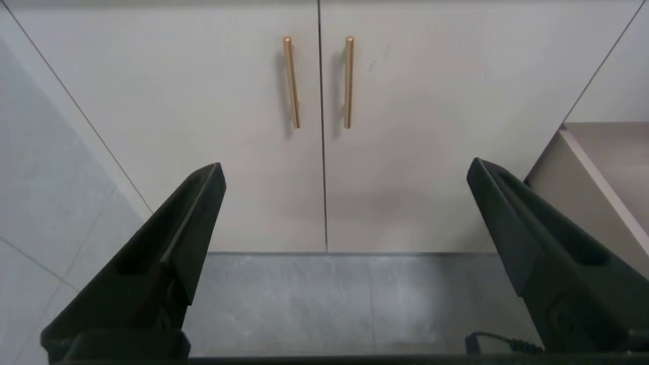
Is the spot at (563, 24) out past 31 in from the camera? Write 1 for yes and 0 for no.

0

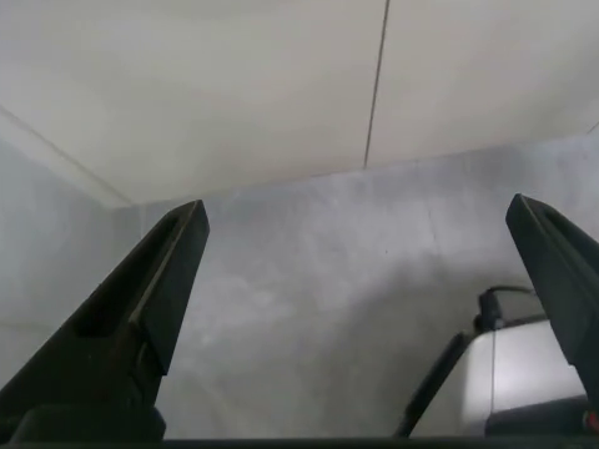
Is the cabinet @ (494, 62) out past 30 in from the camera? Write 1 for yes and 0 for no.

0

